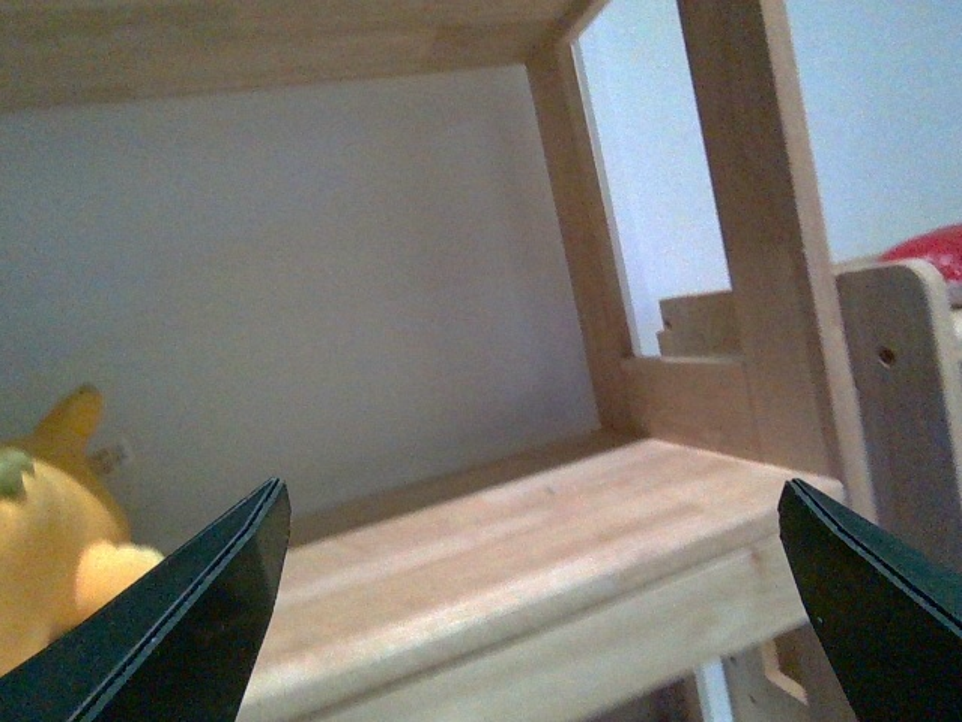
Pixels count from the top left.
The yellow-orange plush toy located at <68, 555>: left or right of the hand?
To bring the tool in line with the yellow-orange plush toy located at <68, 555>, nudge it left.
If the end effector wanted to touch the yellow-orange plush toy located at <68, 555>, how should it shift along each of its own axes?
The fingertips will meet the yellow-orange plush toy located at <68, 555> after a gripper-frame move of 0.200 m to the left, 0.144 m down and 0.118 m forward.
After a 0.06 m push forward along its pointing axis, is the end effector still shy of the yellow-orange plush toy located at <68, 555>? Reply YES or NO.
YES.
